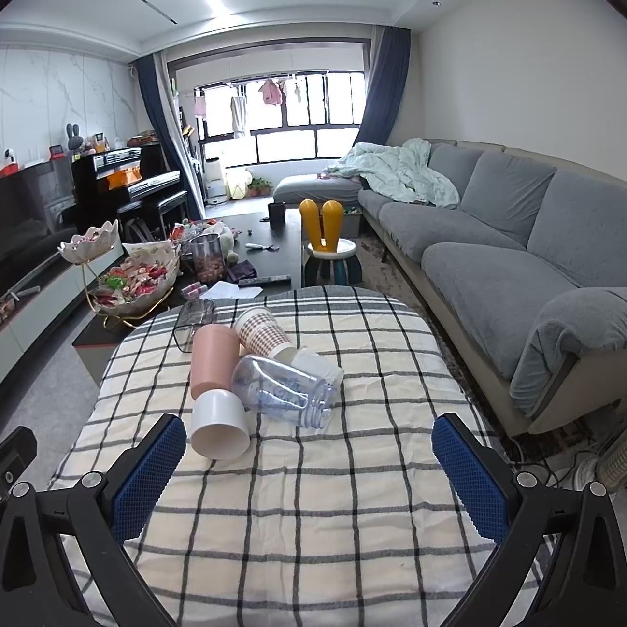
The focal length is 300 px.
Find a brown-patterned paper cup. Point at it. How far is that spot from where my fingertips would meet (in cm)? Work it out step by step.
Where the fingertips would meet: pixel (311, 413), depth ≈ 12.9 cm
Brown-patterned paper cup: pixel (257, 329), depth ≈ 43.5 cm
Forward = object depth - fingertip depth = 43.5 - 12.9 = 30.6 cm
Right of the fingertips ≈ -7.7 cm
Down from the fingertips ≈ -4.0 cm
Distance = √(forward² + right² + down²) = √(30.6² + (-7.7)² + (-4.0)²) = 31.8 cm
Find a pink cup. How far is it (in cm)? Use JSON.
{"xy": [217, 344], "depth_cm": 40.5}
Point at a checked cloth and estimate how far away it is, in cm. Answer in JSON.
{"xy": [340, 525], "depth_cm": 25.4}
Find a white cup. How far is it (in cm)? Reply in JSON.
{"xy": [220, 425], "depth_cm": 29.4}
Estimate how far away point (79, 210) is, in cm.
184.0
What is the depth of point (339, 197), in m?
2.323
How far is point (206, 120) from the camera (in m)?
3.435
